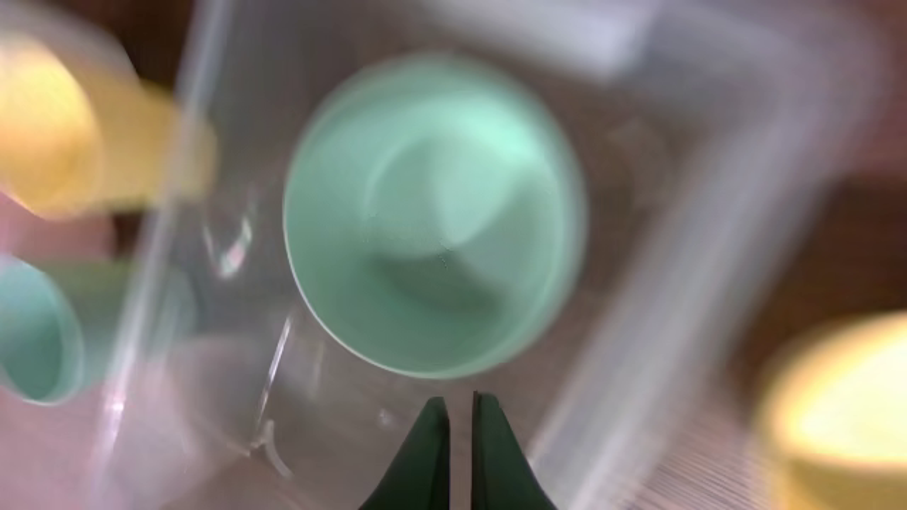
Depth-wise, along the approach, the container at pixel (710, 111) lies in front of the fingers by 13.6 cm.
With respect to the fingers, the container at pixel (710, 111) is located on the right.
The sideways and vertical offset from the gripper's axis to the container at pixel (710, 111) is 11.3 cm right and 4.5 cm up.
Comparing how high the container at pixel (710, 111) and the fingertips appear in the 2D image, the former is higher.
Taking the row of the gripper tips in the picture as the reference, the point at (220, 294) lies above it.
